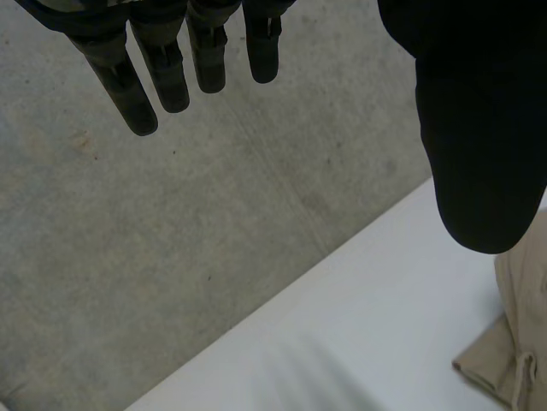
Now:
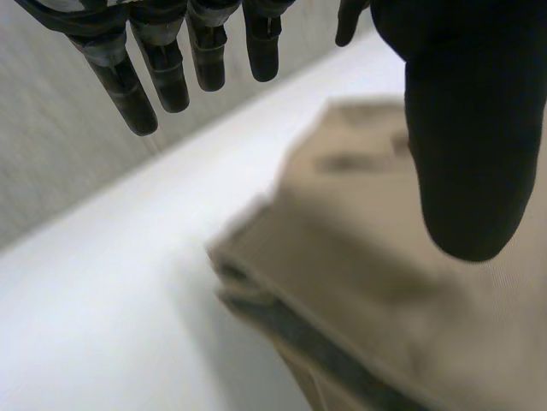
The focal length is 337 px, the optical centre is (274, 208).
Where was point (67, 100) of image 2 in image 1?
[256, 215]
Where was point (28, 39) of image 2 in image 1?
[233, 173]
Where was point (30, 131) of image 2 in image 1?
[229, 244]
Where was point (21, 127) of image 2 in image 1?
[224, 241]
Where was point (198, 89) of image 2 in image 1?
[360, 191]
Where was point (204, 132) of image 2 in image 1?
[368, 230]
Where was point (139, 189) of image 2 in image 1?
[319, 290]
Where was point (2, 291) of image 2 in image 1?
[216, 391]
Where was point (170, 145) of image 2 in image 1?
[337, 245]
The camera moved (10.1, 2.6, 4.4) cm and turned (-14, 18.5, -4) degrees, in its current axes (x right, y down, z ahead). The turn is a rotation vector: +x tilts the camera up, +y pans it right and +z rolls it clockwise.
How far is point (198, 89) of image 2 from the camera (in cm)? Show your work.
Same point in image 1: (360, 191)
Lens distortion: small
Without the rotation = (360, 191) rotated by (14, -18.5, 4) degrees = (254, 109)
Parallax in x = 254 - 198 = 56 px
Pixels from centre = 254 - 274 = -20 px
Depth = (focal length * move right - pixels from centre * move ahead) / parallax = (337 * 10.1 - (-20) * 4.4) / 56 = (3403.7 - (-88)) / 56 = 3491.7 / 56 = 62.4 cm
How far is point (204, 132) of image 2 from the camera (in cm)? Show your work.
Same point in image 1: (368, 230)
Lens distortion: small
Without the rotation = (368, 230) rotated by (14, -18.5, 4) degrees = (258, 150)
Parallax in x = 258 - 204 = 54 px
Pixels from centre = 258 - 274 = -16 px
Depth = (focal length * move right - pixels from centre * move ahead) / parallax = (337 * 10.1 - (-16) * 4.4) / 54 = (3403.7 - (-70.4)) / 54 = 3474.1 / 54 = 64.3 cm
